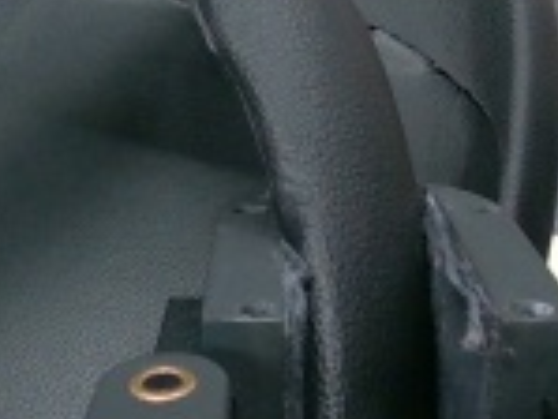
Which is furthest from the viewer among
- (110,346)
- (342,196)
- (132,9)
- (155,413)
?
(132,9)

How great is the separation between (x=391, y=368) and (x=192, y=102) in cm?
9.4

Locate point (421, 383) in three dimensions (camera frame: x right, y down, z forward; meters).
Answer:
(0.015, 0.019, 0.088)

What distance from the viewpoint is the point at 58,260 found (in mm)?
163

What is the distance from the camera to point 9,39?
0.187 m

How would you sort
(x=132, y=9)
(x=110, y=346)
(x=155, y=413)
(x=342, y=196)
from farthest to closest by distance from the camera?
(x=132, y=9), (x=110, y=346), (x=342, y=196), (x=155, y=413)

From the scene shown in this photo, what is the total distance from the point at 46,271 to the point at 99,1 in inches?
2.48

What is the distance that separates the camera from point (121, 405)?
68 millimetres

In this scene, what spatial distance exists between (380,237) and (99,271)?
0.084 metres

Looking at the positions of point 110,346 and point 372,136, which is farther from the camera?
point 110,346

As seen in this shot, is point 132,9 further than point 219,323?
Yes

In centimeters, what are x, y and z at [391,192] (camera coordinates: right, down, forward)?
(1.2, -0.2, 9.0)

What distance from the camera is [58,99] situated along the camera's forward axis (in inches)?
7.00

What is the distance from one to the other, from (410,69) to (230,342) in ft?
0.317

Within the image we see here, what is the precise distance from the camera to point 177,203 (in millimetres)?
158

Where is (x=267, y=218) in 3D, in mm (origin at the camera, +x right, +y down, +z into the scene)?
(-1, 1, 94)

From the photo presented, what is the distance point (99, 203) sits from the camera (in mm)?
165

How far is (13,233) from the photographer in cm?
16.9

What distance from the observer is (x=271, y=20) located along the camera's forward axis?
0.089 meters

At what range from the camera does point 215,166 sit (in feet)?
0.524

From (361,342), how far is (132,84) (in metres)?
0.105
